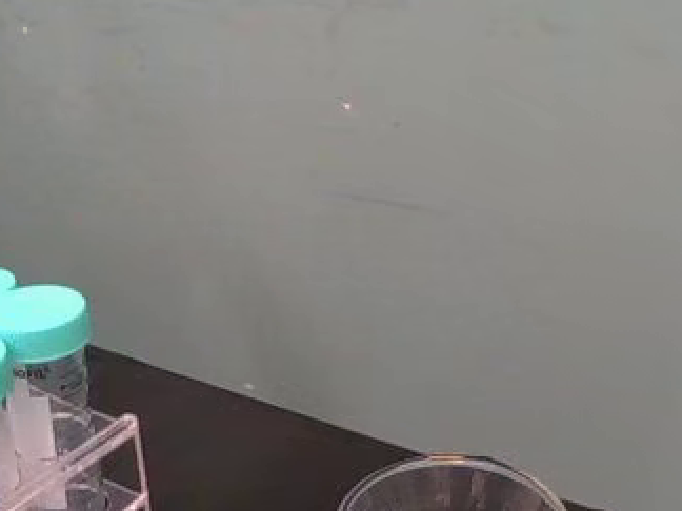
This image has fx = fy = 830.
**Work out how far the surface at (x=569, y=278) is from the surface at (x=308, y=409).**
37.8 centimetres

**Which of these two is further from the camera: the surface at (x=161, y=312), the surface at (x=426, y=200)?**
The surface at (x=161, y=312)

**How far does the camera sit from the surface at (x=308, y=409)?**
97.6 centimetres

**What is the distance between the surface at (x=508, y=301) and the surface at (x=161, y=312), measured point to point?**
45.6 centimetres

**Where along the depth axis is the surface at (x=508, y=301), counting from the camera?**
78.0 centimetres

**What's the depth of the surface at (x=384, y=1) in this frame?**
72.7 centimetres

